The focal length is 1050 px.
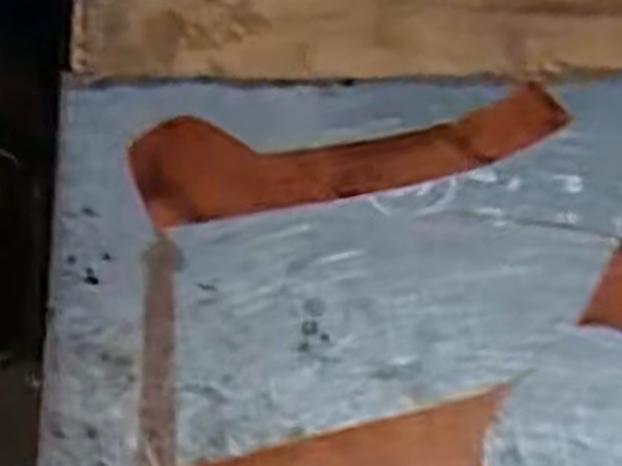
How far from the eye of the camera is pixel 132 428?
481 millimetres

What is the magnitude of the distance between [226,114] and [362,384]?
0.169 metres

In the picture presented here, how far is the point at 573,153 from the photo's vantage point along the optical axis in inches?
22.30

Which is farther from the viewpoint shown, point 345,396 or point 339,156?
point 339,156

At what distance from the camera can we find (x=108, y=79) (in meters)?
0.579

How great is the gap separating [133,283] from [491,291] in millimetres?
178

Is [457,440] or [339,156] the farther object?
[339,156]

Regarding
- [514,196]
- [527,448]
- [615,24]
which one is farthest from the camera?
[615,24]

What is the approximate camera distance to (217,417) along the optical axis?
484 millimetres

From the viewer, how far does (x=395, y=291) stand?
1.712ft

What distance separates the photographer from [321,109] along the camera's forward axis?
1.882 feet

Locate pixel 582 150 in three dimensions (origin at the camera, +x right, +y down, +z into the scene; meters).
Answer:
(0.145, -0.044, 0.568)

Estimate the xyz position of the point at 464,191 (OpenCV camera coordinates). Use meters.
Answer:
(0.080, -0.022, 0.556)

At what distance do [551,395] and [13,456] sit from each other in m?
1.077

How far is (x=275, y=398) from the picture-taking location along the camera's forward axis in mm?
488

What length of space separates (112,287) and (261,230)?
0.080 metres

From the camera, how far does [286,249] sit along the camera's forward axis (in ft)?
1.747

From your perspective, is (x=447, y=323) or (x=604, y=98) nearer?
(x=447, y=323)

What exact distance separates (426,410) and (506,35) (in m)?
0.250

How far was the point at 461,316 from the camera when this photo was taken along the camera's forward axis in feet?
1.695

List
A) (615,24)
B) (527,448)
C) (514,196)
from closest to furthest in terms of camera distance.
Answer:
(527,448)
(514,196)
(615,24)

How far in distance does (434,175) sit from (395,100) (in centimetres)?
5.0

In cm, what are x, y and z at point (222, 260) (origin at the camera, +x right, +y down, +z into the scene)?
(-4.5, 1.4, 52.8)
